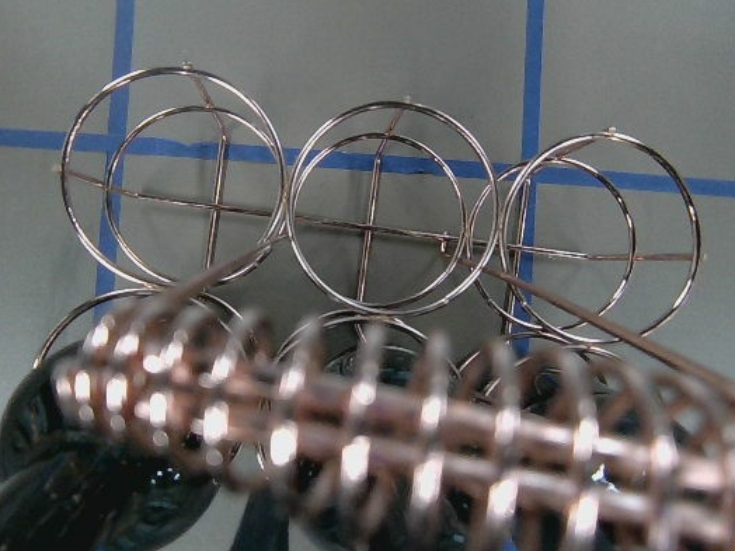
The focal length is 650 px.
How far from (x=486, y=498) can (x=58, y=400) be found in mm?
126

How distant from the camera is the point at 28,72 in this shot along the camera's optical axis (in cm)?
35.8

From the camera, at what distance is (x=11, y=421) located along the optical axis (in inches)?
7.81

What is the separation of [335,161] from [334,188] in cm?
1.5

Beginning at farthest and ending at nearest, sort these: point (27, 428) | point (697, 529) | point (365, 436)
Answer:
point (27, 428), point (365, 436), point (697, 529)

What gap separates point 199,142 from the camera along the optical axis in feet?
1.194

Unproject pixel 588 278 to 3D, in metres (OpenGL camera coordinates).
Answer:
(0.128, -0.002, -0.378)

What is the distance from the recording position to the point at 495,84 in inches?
14.81

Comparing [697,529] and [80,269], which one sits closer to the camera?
[697,529]

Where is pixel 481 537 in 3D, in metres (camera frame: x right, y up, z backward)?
(0.023, -0.053, -0.131)

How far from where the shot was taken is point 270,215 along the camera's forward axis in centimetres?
36.6

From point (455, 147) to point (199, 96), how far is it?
0.148 metres

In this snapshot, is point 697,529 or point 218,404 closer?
point 697,529

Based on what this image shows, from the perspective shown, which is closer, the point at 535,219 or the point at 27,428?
the point at 27,428

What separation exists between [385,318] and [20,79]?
243mm

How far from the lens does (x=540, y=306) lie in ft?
1.233

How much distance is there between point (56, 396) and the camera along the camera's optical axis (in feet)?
0.615

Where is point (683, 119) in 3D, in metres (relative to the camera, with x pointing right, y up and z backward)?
(0.188, 0.093, -0.384)

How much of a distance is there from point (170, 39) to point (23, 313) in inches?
6.82

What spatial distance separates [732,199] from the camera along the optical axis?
1.268 feet

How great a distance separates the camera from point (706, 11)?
1.266ft

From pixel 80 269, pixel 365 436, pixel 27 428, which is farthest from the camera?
pixel 80 269
